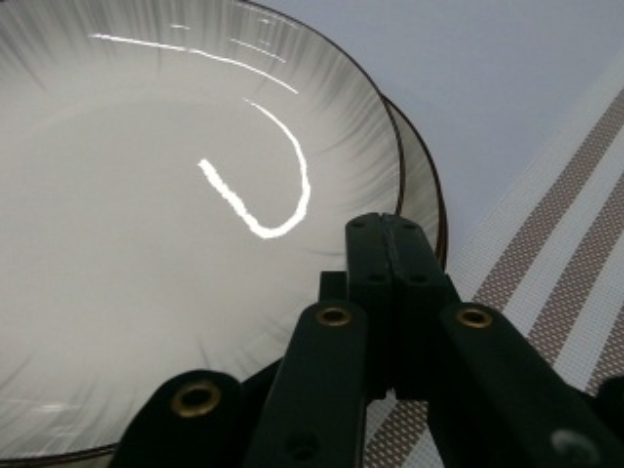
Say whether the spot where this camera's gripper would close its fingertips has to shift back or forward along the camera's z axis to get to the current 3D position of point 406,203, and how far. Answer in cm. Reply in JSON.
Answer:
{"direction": "forward", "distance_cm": 3.5}

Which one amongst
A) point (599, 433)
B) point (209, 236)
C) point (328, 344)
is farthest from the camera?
point (209, 236)

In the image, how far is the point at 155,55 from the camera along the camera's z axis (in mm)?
219

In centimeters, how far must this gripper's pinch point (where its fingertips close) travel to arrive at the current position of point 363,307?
3.6

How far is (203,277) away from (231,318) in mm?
23

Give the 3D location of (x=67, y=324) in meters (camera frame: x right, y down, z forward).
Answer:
(-0.077, 0.029, 0.139)

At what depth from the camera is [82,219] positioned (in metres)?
0.176

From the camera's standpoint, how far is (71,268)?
6.30 inches

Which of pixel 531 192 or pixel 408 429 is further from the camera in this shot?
pixel 531 192

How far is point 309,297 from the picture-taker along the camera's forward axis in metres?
0.143

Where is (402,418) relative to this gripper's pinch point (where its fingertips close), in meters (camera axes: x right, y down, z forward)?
(0.011, 0.051, 0.018)

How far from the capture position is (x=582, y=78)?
23.6 centimetres

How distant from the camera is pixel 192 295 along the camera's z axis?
14.7cm

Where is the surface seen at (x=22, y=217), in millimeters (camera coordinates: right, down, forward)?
(-116, -7, 178)

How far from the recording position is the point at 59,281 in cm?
15.5

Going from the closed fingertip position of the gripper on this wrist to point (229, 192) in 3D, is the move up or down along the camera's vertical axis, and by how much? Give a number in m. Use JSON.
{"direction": "up", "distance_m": 0.024}

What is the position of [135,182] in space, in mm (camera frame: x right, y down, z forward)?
(-75, -22, 186)

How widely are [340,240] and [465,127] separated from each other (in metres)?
0.103

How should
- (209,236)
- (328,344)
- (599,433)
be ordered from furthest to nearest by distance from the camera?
(209,236) > (328,344) > (599,433)

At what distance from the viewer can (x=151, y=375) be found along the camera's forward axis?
120mm

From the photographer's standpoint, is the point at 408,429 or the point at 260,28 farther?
the point at 260,28

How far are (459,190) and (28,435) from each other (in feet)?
0.559

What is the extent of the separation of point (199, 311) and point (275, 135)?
9.1cm

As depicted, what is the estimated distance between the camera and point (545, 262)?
160 millimetres

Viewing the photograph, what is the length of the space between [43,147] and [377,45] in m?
0.193

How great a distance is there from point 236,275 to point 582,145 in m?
0.177
